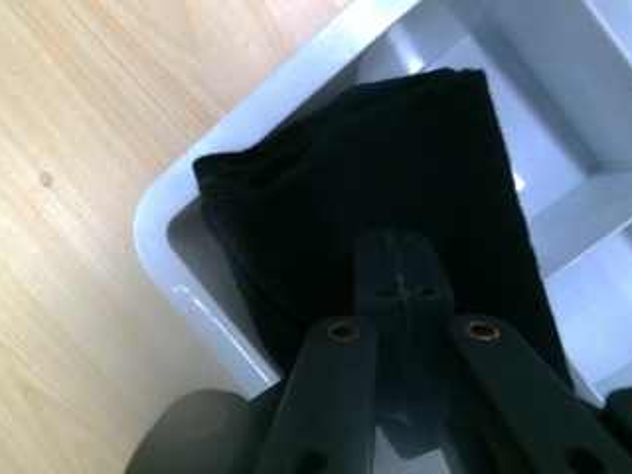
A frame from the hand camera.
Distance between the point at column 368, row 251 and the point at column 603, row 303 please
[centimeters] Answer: Approx. 12.9cm
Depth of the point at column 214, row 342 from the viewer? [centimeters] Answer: Approx. 10.5cm
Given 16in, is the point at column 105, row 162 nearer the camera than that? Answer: Yes
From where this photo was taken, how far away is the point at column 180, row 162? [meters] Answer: Approx. 0.100m
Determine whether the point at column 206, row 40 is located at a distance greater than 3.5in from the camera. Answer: Yes
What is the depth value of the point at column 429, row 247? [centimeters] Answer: Approx. 9.3cm
